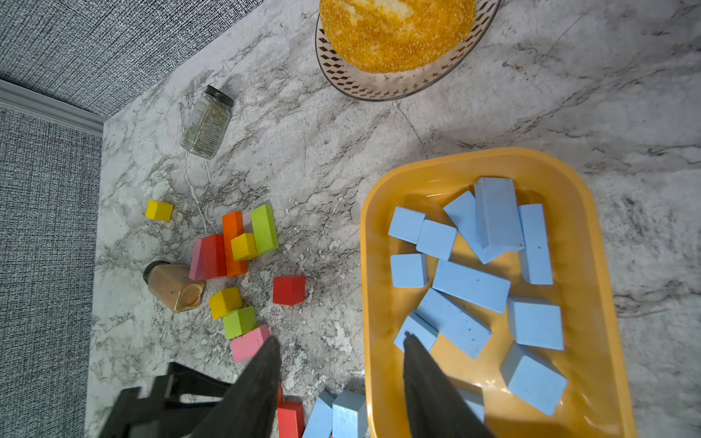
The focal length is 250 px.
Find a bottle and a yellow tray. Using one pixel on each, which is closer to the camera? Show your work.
Bottle: at (178, 291), depth ~ 37.3 cm
Yellow tray: at (595, 411), depth ~ 16.8 cm
Compare the depths: 16.8 < 37.3
Answer: yellow tray
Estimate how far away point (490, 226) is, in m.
0.21
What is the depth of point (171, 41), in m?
0.51
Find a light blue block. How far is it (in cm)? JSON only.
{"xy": [534, 256], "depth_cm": 19.8}
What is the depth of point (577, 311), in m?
0.18
